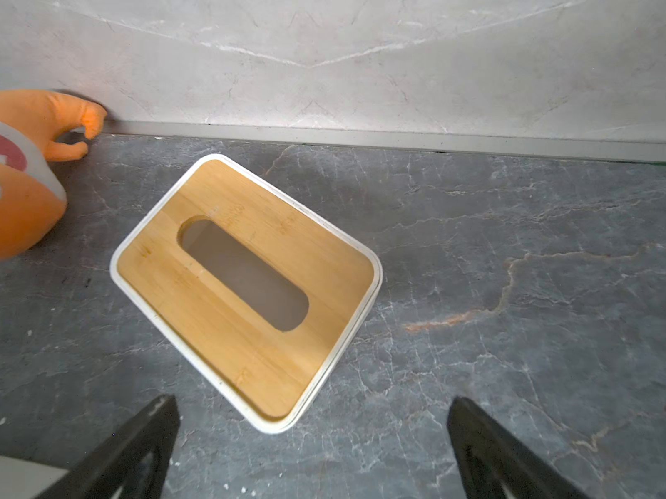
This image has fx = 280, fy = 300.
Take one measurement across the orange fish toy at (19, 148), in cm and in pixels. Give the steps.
True size ≈ 17.1 cm
Opposite edges: (19, 90), (19, 253)
Apparent size = 253 − 90 = 163 px
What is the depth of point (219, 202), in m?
0.22
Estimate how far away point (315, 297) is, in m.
0.19
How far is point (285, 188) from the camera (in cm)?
29.0
